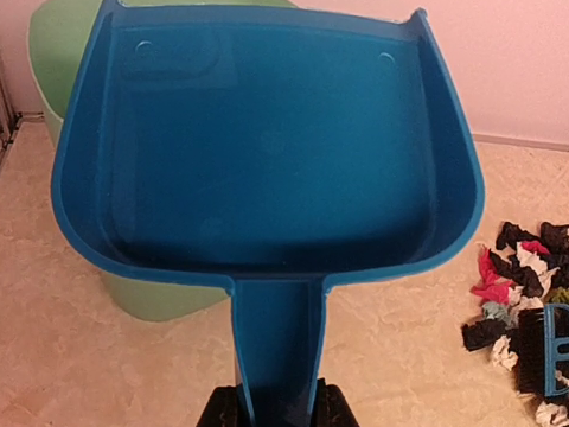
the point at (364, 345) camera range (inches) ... 16.7
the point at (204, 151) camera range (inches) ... 4.6
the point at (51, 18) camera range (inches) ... 10.5
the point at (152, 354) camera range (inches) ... 14.7
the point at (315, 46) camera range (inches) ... 5.1
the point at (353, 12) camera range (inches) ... 20.3
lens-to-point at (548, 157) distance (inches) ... 29.2
